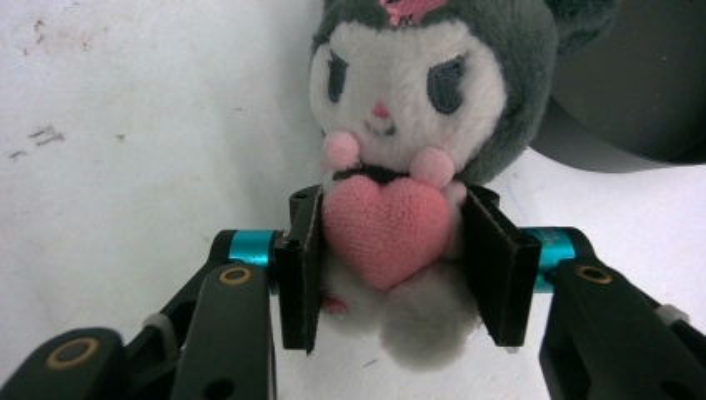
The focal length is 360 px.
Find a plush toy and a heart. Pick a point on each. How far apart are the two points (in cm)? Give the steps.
Plush toy: pixel (432, 69), depth ≈ 7.8 cm
Heart: pixel (385, 220), depth ≈ 7.1 cm
Difference in the image plane ≈ 3.4 cm
Depth difference = 7.8 − 7.1 = 0.7 cm
Straight-line distance = √(difference in the image plane² + depth difference²) = √(3.4² + 0.7²) = 3.5 cm
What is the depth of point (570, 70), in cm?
14.4
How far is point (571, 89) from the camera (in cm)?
14.3
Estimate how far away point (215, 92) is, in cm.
12.1
